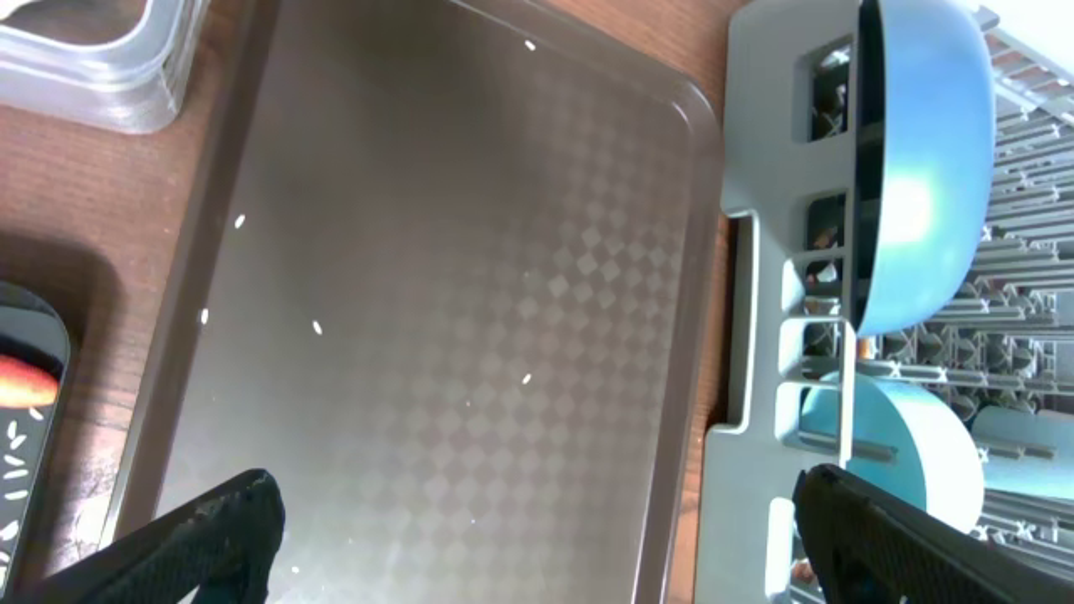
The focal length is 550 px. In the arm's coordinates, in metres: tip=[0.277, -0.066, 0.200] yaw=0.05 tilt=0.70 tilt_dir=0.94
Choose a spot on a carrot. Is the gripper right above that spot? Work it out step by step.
Carrot: at (27, 385)
Spot straight below the gripper: (351, 391)
Offset right in the picture ≈ -0.124 m
Offset up in the picture ≈ 0.008 m
Picture right, in the arm's axes = (cos(yaw), sin(yaw)) = (cos(0.05), sin(0.05)) = (0.999, 0.050)
Picture up, in the arm's axes = (-sin(yaw), cos(yaw)) = (-0.050, 0.999)
Move = offset right × picture right + offset up × picture up = -0.124 × (0.999, 0.050) + 0.008 × (-0.050, 0.999) = (-0.124, 0.002) m
New position = tip + move = (0.277, -0.066) + (-0.124, 0.002) = (0.153, -0.064) m
Length of the move = √((-0.124)² + 0.002²) = 0.124 m
Lined up (within 0.02 m)? 0.124 ≥ 0.02, so no
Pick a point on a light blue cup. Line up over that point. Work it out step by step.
Light blue cup: at (908, 421)
Spot straight below the gripper: (351, 391)
Offset right in the picture ≈ 0.277 m
Offset up in the picture ≈ -0.018 m
Picture right, in the arm's axes = (cos(yaw), sin(yaw)) = (cos(0.05), sin(0.05)) = (0.999, 0.050)
Picture up, in the arm's axes = (-sin(yaw), cos(yaw)) = (-0.050, 0.999)
Move = offset right × picture right + offset up × picture up = 0.277 × (0.999, 0.050) + (-0.018) × (-0.050, 0.999) = (0.278, -0.004) m
New position = tip + move = (0.277, -0.066) + (0.278, -0.004) = (0.555, -0.070) m
Length of the move = √(0.278² + (-0.004)²) = 0.278 m
Lined up before the move (within 0.02 m)? 0.278 ≥ 0.02, so no
